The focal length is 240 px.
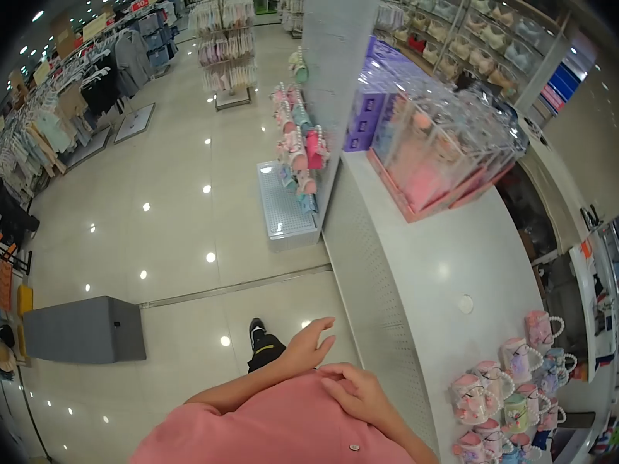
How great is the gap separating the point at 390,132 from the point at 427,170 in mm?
174

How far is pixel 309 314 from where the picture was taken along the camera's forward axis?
58.46 inches

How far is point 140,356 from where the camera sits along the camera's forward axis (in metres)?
1.234

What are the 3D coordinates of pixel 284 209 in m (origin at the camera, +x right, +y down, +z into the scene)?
(-0.151, -0.138, 1.419)

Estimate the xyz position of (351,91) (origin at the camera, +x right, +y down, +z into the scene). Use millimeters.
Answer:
(118, -412, 594)

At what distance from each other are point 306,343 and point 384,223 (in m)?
0.443

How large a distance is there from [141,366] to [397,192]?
6.683 feet

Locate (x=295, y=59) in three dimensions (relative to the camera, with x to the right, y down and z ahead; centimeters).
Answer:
(-7.2, -80.3, 88.3)

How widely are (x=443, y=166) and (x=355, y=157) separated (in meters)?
0.340

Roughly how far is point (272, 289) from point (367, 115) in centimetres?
123.6

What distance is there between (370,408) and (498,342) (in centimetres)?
64.6

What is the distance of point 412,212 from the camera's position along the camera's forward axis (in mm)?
668

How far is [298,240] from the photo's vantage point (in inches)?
63.38

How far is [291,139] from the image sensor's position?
34.68 inches

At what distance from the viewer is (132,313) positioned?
3.978ft

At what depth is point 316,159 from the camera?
0.887 meters

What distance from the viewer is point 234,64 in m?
1.879

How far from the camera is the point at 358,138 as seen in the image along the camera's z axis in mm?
753
